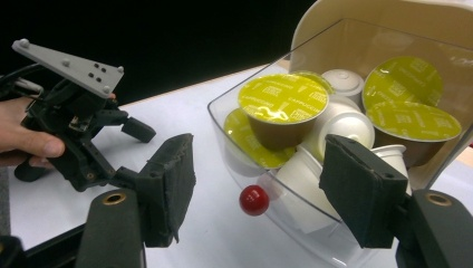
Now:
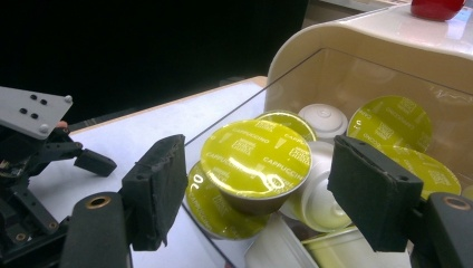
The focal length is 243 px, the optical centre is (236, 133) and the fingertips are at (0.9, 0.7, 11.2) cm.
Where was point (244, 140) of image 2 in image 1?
[272, 87]
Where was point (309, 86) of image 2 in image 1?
[330, 54]
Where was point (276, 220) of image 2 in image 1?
[297, 151]
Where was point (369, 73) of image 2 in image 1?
[389, 44]
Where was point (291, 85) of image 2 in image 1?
[313, 52]
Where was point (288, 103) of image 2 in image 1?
[310, 68]
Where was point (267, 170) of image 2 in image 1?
[291, 105]
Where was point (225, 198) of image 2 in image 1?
[256, 135]
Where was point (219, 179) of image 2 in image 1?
[253, 112]
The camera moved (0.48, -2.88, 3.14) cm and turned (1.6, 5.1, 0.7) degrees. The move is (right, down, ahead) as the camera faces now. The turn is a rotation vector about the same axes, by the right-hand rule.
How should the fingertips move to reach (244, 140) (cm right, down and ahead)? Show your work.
Match in image 1: (272, 87)
Lens distortion: small
Corrected for the turn = (272, 87) rotated by (-1.6, -5.1, -0.7) degrees = (249, 94)
Disparity in y = 94 - 140 = -46 px
Pixels from centre = 94 - 133 = -39 px
Depth = (focal length × move down - pixels from centre × move ahead) / disparity = (243 × (-2.88) - (-39) × 3.14) / (-46) = (-699.84 - (-122.46)) / (-46) = -577.38 / (-46) = 12.6 cm
Right of the camera = (x - centre x) × depth / focal length = (244 - 236) × 12.6 / 243 = 0.4 cm
Down from the camera = (y - centre y) × depth / focal length = (140 - 133) × 12.6 / 243 = 0.4 cm
Offset = (right, down, depth) - fingertips = (0.4, 0.4, 12.6) - (0.9, 0.7, 11.2) = (-0.5, -0.3, 1.4) cm
Between the fingers? maybe
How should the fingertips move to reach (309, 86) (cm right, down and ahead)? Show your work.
Match in image 1: (330, 54)
Lens distortion: small
Corrected for the turn = (330, 54) rotated by (-1.6, -5.1, -0.7) degrees = (304, 63)
Disparity in y = 63 - 86 = -23 px
Pixels from centre = 63 - 133 = -70 px
Depth = (focal length × move down - pixels from centre × move ahead) / disparity = (243 × (-2.88) - (-70) × 3.14) / (-23) = (-699.84 - (-219.8)) / (-23) = -480.04 / (-23) = 20.9 cm
Right of the camera = (x - centre x) × depth / focal length = (309 - 236) × 20.9 / 243 = 6.3 cm
Down from the camera = (y - centre y) × depth / focal length = (86 - 133) × 20.9 / 243 = -4.0 cm
Offset = (right, down, depth) - fingertips = (6.3, -4.0, 20.9) - (0.9, 0.7, 11.2) = (5.4, -4.7, 9.7) cm
Between the fingers? no
